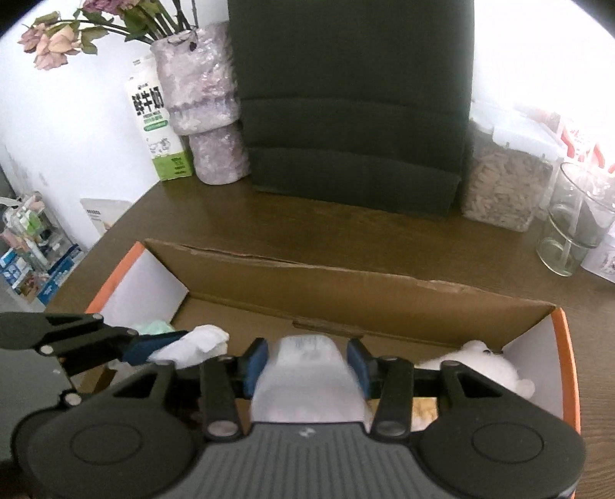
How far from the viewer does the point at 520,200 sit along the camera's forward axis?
9.65 inches

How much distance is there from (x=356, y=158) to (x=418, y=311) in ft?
0.62

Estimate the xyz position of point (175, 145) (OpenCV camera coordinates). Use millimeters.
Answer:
(-216, -213, 393)

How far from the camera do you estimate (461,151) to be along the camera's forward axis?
0.23 metres

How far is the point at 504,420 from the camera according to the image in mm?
50

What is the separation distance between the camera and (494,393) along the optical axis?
2.54 inches

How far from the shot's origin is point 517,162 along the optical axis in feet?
0.71

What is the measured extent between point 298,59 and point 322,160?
0.397ft

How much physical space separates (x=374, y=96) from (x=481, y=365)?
0.809 feet

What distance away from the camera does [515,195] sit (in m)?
0.24

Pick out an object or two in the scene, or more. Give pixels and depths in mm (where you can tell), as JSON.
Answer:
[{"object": "purple vase", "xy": [204, 100], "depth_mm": 289}, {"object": "milk carton", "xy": [160, 131], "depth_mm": 371}, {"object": "white fluffy toy", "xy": [484, 365], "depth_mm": 142}, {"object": "empty glass", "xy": [573, 227]}, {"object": "cloudy white plastic tub", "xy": [308, 380]}, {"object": "big black paper bag", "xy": [354, 108], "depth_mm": 249}]

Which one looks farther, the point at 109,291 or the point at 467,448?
the point at 109,291

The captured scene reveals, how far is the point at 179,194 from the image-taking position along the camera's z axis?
0.41 metres

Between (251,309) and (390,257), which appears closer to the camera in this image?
(251,309)

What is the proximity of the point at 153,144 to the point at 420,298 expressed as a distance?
1.509ft

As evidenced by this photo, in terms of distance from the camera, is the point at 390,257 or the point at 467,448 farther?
the point at 390,257

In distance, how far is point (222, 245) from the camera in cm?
31.3

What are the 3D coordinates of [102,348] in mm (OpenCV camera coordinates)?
(-114, 40, 125)
